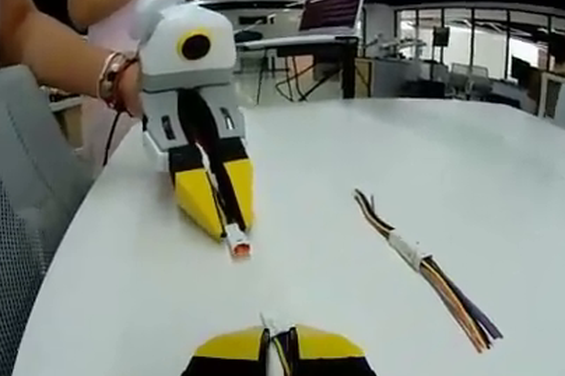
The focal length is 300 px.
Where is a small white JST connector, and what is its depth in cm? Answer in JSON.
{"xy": [238, 242], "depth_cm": 18.1}
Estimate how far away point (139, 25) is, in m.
0.188
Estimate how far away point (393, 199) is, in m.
0.236
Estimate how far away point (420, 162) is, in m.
0.307
